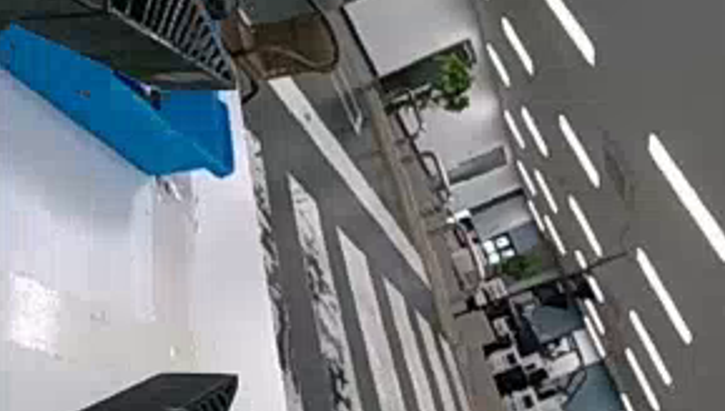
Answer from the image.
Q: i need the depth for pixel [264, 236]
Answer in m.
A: 2.82
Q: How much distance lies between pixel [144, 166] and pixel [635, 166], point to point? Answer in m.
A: 5.68
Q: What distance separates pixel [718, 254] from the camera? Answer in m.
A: 4.20
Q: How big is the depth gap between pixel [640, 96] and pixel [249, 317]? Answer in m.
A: 3.89
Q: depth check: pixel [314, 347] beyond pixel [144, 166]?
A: yes
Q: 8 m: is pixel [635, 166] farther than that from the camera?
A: no
